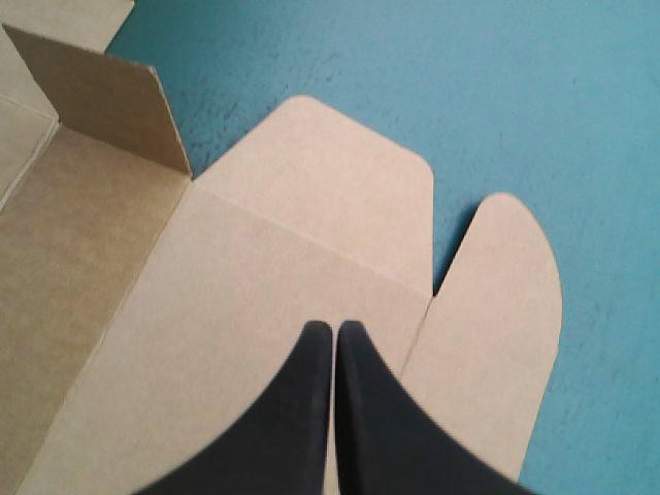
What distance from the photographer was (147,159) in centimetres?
33.9

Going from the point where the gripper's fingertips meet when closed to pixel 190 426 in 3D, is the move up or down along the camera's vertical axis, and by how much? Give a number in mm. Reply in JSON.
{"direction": "down", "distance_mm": 91}

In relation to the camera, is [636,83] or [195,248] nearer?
[195,248]

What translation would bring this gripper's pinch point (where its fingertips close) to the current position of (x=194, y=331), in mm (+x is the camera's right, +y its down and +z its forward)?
(-86, 36, 202)

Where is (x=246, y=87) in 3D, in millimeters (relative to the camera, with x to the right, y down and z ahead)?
(-59, -99, 369)

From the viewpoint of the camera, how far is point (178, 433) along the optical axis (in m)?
0.310

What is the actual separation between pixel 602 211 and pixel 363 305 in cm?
21.2

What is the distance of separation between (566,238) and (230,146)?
0.264m

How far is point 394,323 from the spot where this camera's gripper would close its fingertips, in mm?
241

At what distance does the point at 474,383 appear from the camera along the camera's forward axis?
0.358m

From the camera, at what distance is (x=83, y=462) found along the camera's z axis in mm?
295

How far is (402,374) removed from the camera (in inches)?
13.75

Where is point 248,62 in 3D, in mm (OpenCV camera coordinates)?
(-59, -118, 373)

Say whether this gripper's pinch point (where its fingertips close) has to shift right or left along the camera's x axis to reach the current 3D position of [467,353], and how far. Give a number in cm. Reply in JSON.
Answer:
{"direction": "right", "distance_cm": 9.7}

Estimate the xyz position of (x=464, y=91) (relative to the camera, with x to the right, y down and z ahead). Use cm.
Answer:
(10.8, -10.5, 40.7)

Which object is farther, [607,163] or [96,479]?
[607,163]

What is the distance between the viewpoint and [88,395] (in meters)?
0.304

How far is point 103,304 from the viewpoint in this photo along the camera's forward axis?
315mm

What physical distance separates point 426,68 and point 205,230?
0.214m

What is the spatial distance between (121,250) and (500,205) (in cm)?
27.3

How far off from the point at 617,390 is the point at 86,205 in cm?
39.3

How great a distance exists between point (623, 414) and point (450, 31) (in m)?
0.320

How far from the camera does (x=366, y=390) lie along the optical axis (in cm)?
8.7

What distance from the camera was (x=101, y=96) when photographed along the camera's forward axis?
0.284 m
